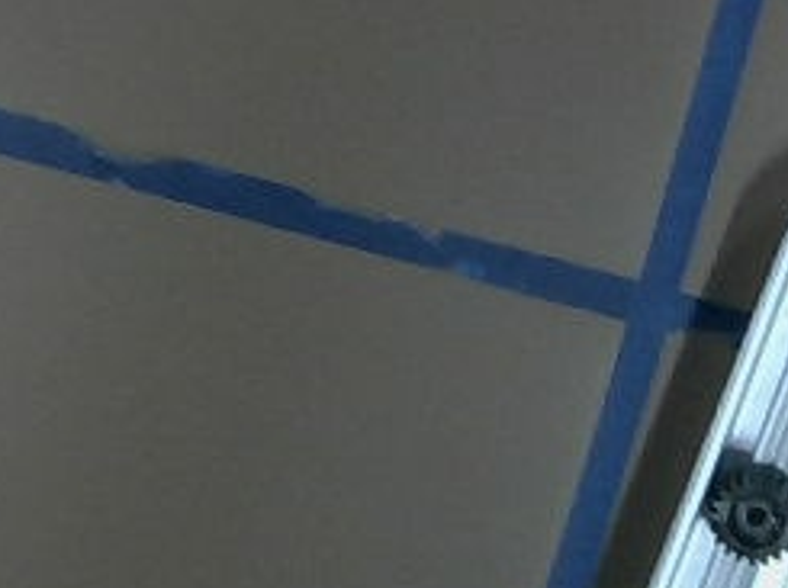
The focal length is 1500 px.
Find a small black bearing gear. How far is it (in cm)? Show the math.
Pixel: (751, 502)
Endpoints: (734, 550), (776, 467)
Size in the image = sqrt((776 - 734)^2 + (550 - 467)^2) = 93 px
Actual size ≈ 2.1 cm
Depth = focal length * actual size / size in the image = 1500 * 2.1 / 93 = 33.9 cm
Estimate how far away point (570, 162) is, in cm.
34.2
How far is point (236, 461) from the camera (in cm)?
34.4
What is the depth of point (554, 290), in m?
0.346
